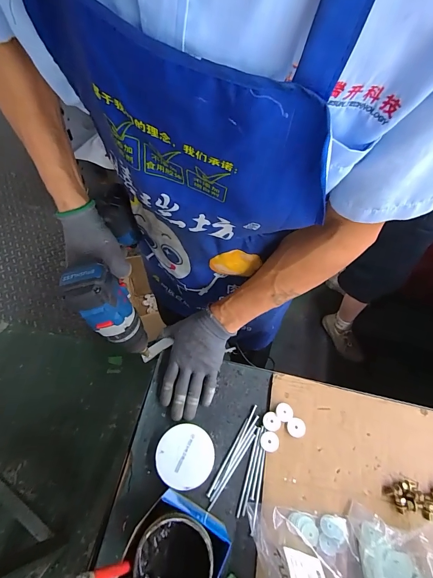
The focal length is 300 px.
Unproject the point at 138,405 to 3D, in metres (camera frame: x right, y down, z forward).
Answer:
(-0.305, 0.455, 1.189)

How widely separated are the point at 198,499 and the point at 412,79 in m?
0.513

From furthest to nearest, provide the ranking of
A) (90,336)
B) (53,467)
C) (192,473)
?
(90,336) > (53,467) > (192,473)

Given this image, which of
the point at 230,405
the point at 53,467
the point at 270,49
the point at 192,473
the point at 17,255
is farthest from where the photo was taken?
the point at 17,255

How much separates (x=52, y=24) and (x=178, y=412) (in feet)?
1.546

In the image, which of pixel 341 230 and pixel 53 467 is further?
pixel 53 467

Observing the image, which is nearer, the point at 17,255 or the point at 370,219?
the point at 370,219

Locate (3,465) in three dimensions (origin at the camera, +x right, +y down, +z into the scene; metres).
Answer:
(-0.743, 0.613, 1.057)

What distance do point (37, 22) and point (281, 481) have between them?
1.878 ft

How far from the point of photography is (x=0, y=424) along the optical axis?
113.0 centimetres

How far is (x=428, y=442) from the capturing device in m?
0.482

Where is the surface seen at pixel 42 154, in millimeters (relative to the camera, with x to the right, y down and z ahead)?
(-208, -160, 361)

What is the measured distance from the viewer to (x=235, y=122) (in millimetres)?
195

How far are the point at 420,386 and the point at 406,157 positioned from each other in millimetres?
1382

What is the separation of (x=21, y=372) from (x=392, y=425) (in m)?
1.316

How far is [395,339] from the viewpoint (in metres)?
1.403

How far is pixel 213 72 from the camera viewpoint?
170 mm

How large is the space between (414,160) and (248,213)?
140 mm

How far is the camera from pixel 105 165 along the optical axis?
0.939 meters

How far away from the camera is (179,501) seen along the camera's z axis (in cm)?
42.0

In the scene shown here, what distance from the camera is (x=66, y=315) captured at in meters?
1.367

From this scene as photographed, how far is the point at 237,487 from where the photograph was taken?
44.6cm

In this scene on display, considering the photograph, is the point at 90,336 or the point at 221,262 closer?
the point at 221,262
